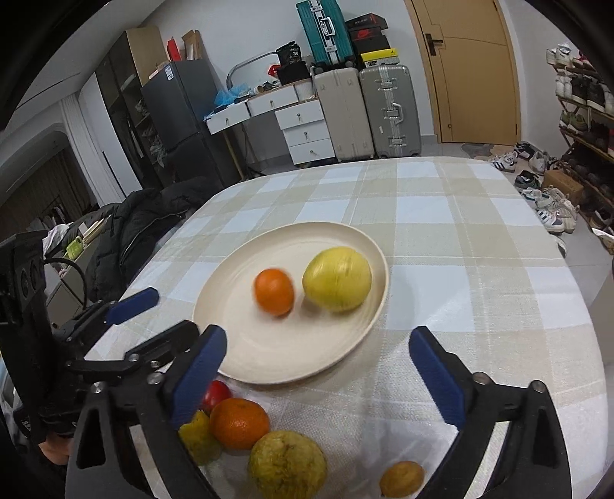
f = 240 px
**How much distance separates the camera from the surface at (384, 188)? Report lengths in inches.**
I'd say 14.9 inches.

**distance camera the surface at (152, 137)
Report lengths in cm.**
That's 229.7 centimetres.

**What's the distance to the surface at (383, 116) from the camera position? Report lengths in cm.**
Roughly 168.7 centimetres from the viewpoint.

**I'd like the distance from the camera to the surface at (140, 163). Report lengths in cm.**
I'd estimate 246.6 centimetres.

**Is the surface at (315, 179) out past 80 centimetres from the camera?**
Nope.

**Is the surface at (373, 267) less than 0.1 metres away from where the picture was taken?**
Nope.

